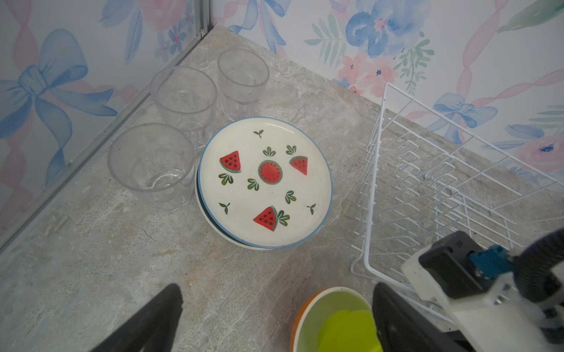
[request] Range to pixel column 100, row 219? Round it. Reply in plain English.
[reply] Pixel column 100, row 219 is at a depth of 26 centimeters.
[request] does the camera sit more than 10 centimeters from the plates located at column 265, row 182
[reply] yes
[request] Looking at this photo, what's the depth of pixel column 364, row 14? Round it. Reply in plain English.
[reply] Looking through the camera, pixel column 364, row 14 is about 42 centimeters away.
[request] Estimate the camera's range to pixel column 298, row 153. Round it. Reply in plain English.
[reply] The scene depth at pixel column 298, row 153 is 35 centimeters.
